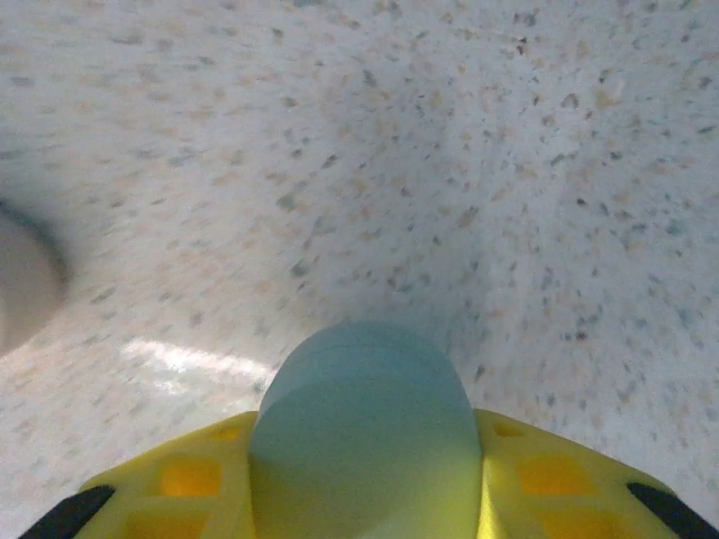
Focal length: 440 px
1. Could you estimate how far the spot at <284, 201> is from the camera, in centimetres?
10.6 cm.
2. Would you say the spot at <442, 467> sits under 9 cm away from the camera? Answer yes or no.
Yes.
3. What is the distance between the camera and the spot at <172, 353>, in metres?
0.121 m.
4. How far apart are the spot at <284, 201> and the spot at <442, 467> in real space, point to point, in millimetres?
68 mm.
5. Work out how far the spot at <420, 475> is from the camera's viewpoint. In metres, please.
0.066 m.
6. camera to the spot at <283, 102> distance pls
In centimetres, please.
9.9 cm.
